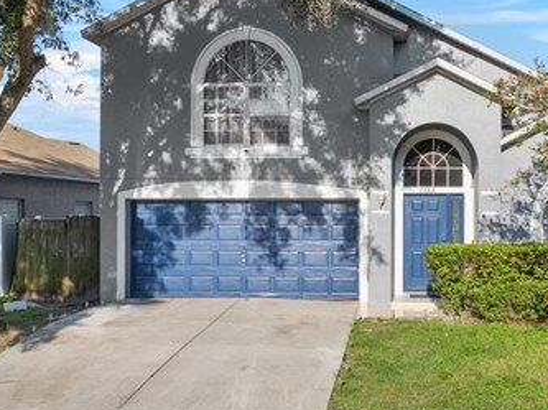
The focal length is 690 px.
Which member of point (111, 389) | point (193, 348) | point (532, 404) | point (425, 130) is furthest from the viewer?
point (425, 130)

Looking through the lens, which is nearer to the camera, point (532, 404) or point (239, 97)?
point (532, 404)

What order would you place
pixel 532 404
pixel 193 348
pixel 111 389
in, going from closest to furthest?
pixel 532 404, pixel 111 389, pixel 193 348

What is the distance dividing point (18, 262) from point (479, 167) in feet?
33.2

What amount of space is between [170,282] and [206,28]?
5180 mm

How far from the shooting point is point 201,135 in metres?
14.2

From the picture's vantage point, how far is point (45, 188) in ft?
67.0

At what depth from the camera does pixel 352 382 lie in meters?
8.01

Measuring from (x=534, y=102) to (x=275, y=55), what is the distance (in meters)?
6.43

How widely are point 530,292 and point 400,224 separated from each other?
12.0ft

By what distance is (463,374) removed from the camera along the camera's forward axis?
26.1 ft

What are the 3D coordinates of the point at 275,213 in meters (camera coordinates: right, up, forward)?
(0.05, -0.17, 14.07)

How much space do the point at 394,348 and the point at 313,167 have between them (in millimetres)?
5136

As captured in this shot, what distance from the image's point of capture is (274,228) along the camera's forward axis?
46.0 ft

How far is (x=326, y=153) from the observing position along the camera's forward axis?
13704 millimetres

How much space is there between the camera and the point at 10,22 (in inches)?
417

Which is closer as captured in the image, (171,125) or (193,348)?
(193,348)

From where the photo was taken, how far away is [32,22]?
10187 mm

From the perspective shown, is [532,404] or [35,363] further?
[35,363]

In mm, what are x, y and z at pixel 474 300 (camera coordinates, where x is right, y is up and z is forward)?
(3303, -1571, 11031)

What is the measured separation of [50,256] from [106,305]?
2.74m

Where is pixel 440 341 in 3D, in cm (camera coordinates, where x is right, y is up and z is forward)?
(238, -195, 962)

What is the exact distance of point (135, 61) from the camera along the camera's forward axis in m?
14.4
